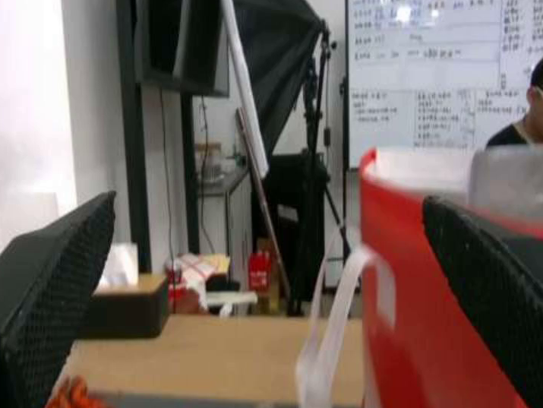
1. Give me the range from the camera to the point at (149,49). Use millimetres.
Roughly 781 millimetres
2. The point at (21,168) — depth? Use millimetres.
Roughly 791 millimetres
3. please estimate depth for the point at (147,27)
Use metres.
Roughly 0.724 metres
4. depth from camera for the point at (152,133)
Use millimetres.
Roughly 1090 millimetres
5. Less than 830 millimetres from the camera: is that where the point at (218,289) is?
Nope
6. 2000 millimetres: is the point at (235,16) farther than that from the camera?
Nope
